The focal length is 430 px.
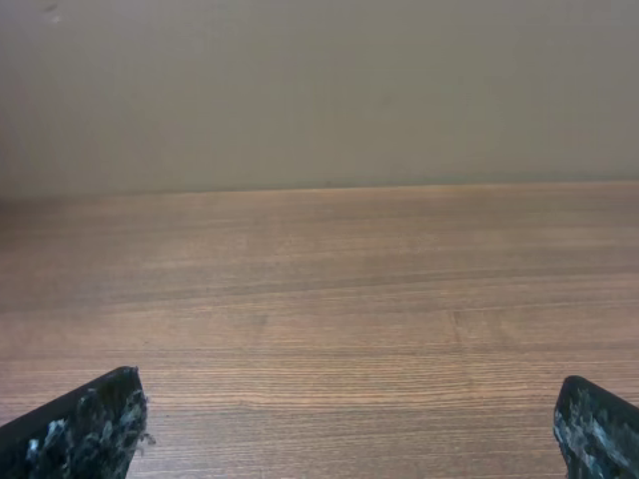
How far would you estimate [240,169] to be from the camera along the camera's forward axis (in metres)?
0.643

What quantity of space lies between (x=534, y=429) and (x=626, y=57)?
1.678 ft

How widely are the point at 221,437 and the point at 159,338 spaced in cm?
12.5

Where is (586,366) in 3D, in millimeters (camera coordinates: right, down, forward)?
(199, 95, 304)

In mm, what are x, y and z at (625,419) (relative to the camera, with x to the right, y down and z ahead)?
(52, 31, 69)

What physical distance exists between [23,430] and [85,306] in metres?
0.400

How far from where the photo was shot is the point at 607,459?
0.074 m

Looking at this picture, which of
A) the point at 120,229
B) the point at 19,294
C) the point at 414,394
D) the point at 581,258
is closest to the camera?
the point at 414,394

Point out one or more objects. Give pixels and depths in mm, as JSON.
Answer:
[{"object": "plain beige wall", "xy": [356, 80], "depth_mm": 568}, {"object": "wooden table", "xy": [369, 285], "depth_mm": 418}]

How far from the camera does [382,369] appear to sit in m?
0.322

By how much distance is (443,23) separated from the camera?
0.525 m

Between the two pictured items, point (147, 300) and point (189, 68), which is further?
point (189, 68)

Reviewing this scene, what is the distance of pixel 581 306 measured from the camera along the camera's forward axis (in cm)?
36.1

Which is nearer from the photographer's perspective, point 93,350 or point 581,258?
point 93,350

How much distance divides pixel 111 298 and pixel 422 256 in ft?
1.034

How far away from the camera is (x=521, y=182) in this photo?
59.8 cm

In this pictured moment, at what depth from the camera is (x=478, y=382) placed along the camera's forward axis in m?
0.302

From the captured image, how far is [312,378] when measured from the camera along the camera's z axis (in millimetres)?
322
